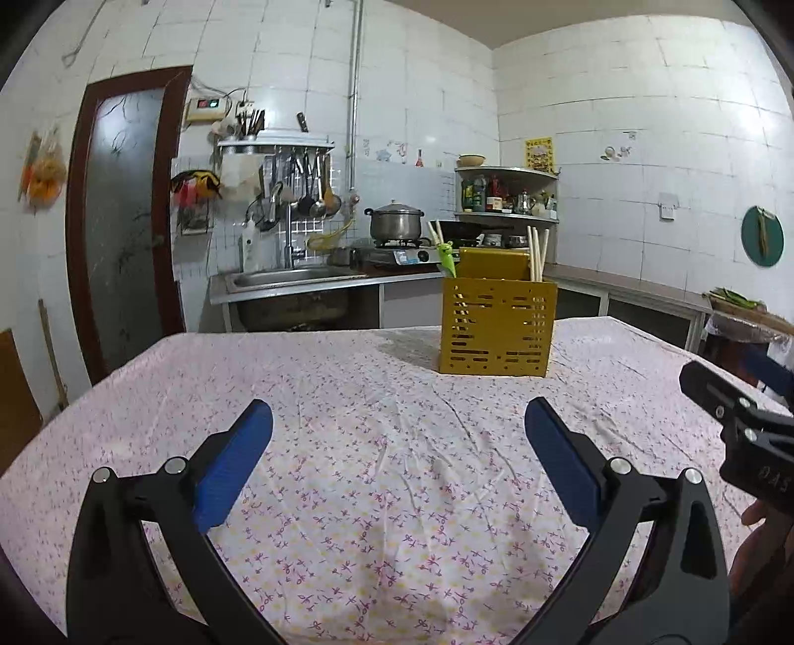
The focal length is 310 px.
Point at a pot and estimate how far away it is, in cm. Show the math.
Pixel: (395, 223)
Opposite edges: (371, 221), (420, 220)
Span in pixels = sqrt((420 - 371)**2 + (221 - 220)**2) = 49 px
Real span ~ 23.4 cm
Depth = focal length * real span / span in pixels = 310 * 23.4 / 49 = 148.0 cm
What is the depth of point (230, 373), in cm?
38.0
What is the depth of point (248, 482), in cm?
20.1
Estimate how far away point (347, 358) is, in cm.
44.3
